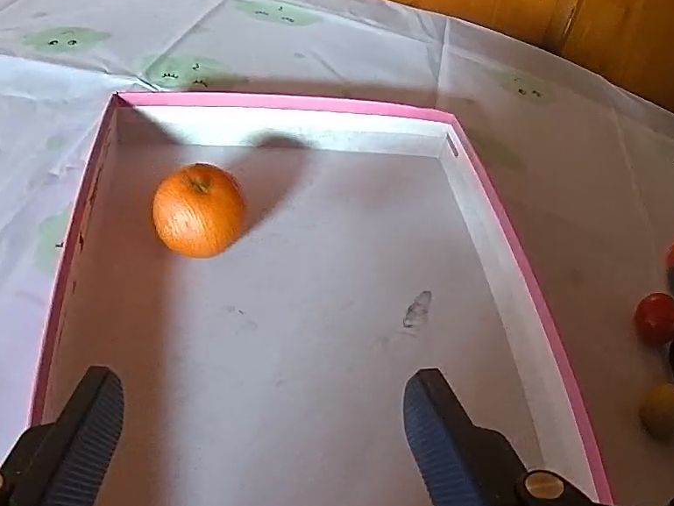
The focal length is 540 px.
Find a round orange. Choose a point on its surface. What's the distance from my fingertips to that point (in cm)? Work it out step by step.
Where the fingertips would meet: at (260, 374), depth ~ 13.1 cm
Round orange: at (200, 209), depth ~ 20.7 cm
Ahead = object depth - fingertip depth = 20.7 - 13.1 = 7.6 cm
Right of the fingertips ~ -2.3 cm
Down from the fingertips ~ -4.4 cm
Distance = sqrt(ahead**2 + right**2 + down**2) = sqrt(7.6**2 + (-2.3)**2 + (-4.4)**2) = 9.1 cm
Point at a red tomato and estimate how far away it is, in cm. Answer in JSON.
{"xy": [657, 311], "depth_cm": 22.0}
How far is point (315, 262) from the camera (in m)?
0.23
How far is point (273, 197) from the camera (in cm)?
25.8
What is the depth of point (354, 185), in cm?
27.0
